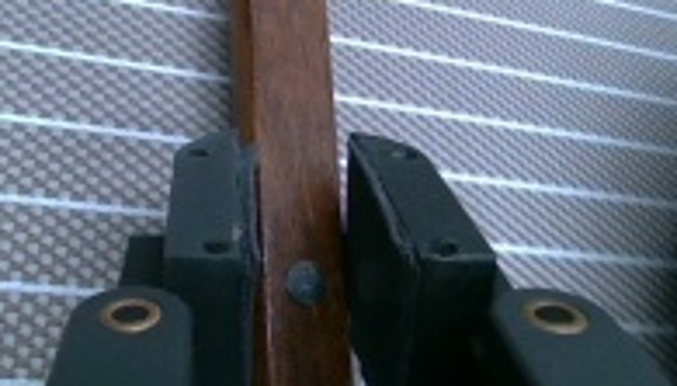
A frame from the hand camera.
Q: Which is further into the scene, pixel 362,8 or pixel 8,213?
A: Pixel 362,8
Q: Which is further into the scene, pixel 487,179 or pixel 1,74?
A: Pixel 487,179
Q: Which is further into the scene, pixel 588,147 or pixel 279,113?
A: Pixel 588,147
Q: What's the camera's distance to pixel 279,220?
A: Approximately 9.5 cm
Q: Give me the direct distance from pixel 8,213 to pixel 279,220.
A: Approximately 4.0 cm
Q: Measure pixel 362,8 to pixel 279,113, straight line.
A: Approximately 5.4 cm
